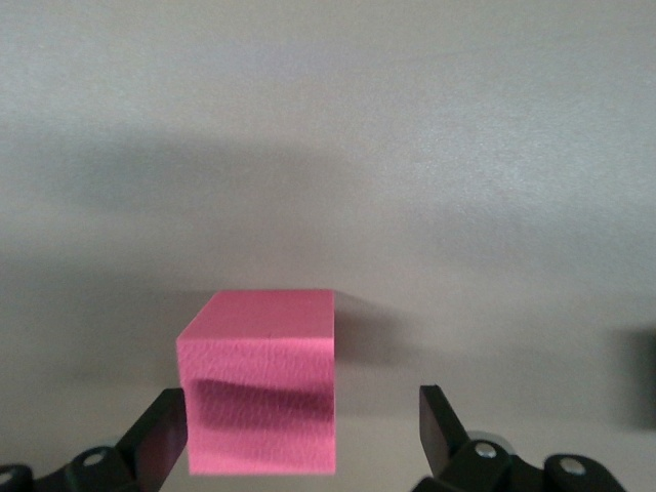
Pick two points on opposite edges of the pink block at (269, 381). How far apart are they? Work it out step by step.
Actual span ≈ 5.7 cm
Edges: (182, 383), (334, 381)
Span in pixels = sqrt((334 - 182)^2 + (383 - 381)^2) = 152 px
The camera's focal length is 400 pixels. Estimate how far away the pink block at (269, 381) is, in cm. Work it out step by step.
Distance = focal length * actual span / span in pixels = 400 * 5.7 / 152 = 15.0 cm
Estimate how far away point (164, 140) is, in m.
0.189
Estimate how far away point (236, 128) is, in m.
0.187
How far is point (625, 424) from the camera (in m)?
0.216
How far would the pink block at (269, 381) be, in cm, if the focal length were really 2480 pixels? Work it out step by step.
Distance = focal length * actual span / span in pixels = 2480 * 5.7 / 152 = 93.0 cm
